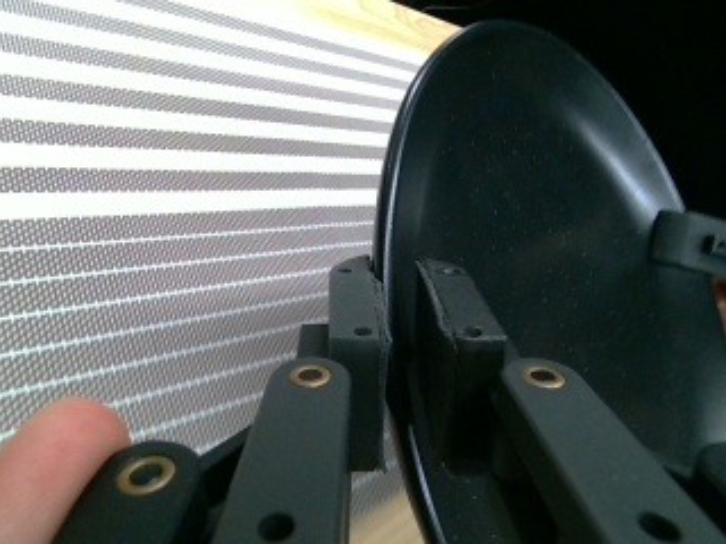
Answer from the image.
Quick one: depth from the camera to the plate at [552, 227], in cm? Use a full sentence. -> From where the picture was taken, the plate at [552, 227] is about 19.8 cm away.
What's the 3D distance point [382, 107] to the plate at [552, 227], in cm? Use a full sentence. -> The distance of point [382, 107] from the plate at [552, 227] is about 20.8 cm.
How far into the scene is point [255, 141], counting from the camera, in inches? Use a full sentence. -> Along the camera's viewing axis, point [255, 141] is 10.7 in out.
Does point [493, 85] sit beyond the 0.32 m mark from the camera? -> No.
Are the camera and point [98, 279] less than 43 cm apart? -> Yes.
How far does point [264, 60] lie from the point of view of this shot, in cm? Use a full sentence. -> Point [264, 60] is at a depth of 30.6 cm.
